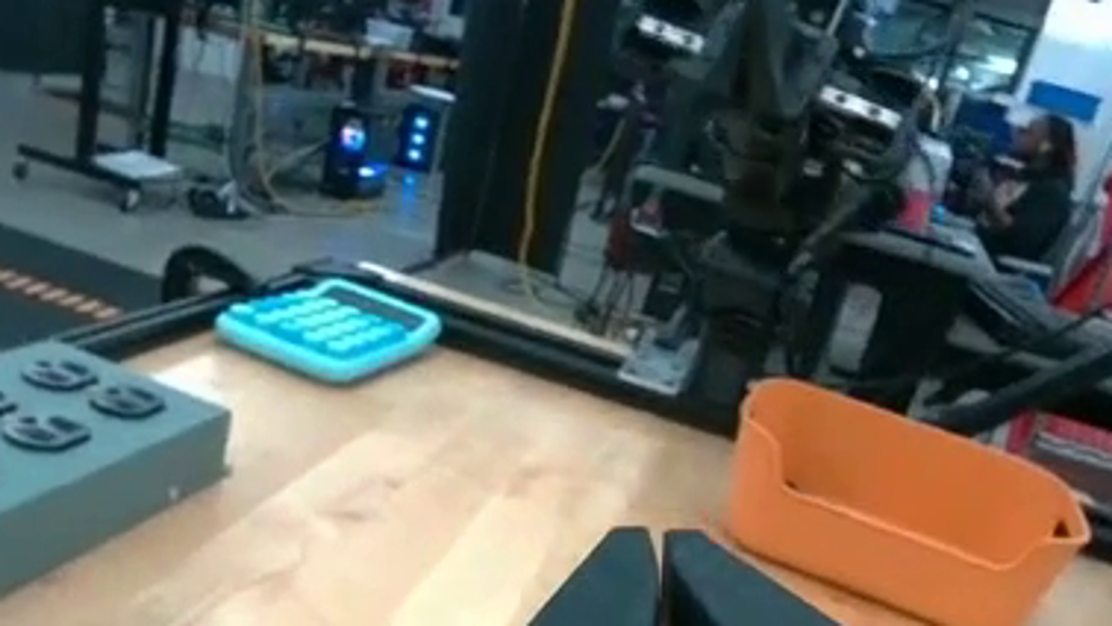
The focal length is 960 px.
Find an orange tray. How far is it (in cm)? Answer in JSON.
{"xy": [916, 486], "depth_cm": 63.7}
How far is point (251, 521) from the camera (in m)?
0.468
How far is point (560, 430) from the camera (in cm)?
68.4
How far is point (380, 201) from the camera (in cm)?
551.7
